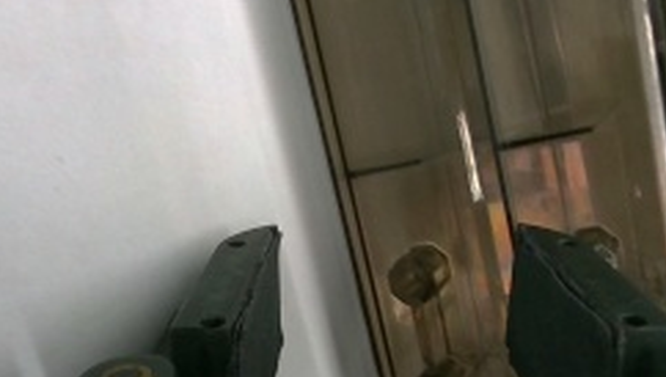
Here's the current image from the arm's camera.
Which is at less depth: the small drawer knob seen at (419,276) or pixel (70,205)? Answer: pixel (70,205)
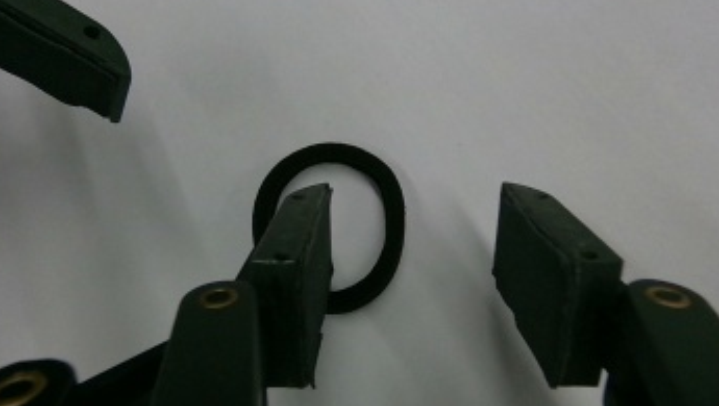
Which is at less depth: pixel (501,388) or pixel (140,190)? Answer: pixel (501,388)
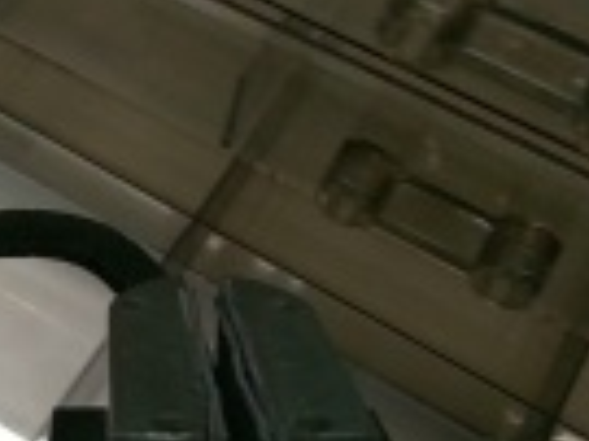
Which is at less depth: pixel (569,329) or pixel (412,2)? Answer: pixel (412,2)
